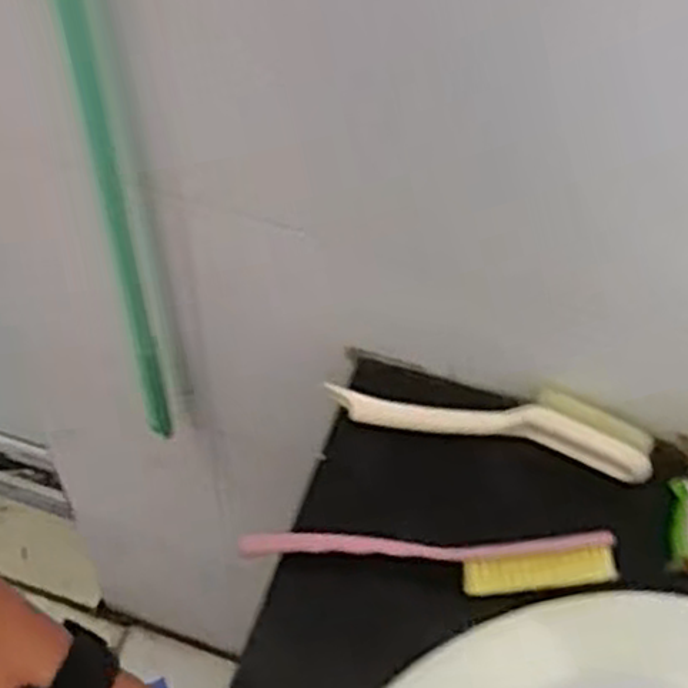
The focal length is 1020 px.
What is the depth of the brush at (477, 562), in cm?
63.0
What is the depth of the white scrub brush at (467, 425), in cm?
69.2
